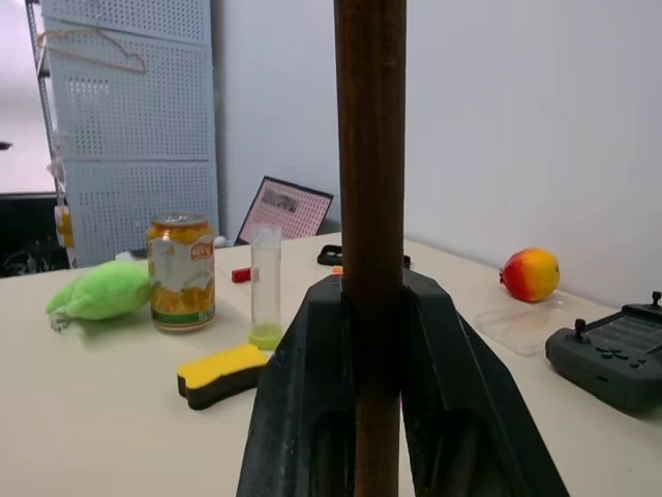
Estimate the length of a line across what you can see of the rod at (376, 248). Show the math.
True size ~ 1.1 cm
Endpoints: (343, 248), (402, 248)
Apparent size = 402 - 343 = 59 px
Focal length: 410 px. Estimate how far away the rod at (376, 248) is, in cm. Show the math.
Distance from the camera = focal length * true size / apparent size = 410 * 1.1 / 59 = 7.6 cm
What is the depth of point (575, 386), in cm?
36.3
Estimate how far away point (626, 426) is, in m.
0.315
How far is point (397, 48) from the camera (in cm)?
6.9
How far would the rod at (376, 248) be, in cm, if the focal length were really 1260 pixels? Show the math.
Distance from the camera = focal length * true size / apparent size = 1260 * 1.1 / 59 = 23.5 cm
